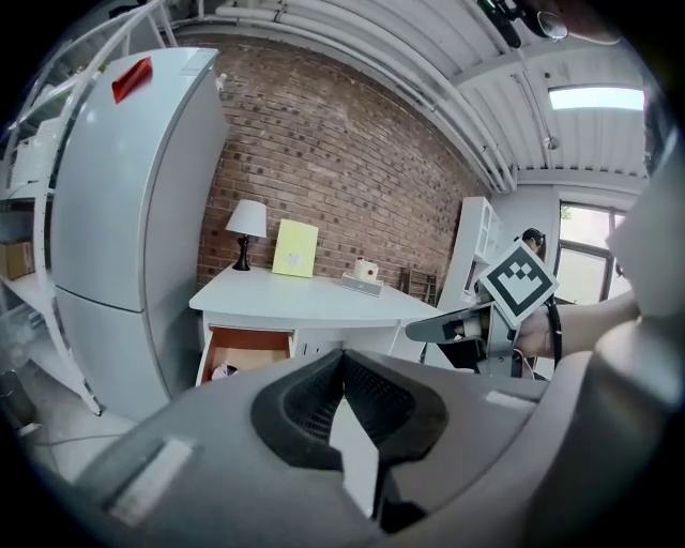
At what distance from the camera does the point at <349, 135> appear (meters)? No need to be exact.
Looks like 0.95 m.

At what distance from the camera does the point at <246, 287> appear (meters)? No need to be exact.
Looks like 0.59 m.

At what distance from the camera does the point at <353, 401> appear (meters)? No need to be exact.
Looks like 0.09 m.

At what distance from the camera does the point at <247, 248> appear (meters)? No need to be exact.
Looks like 0.89 m.

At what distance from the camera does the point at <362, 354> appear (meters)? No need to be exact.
Looks like 0.10 m.

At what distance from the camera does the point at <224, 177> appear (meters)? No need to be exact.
Looks like 0.73 m.

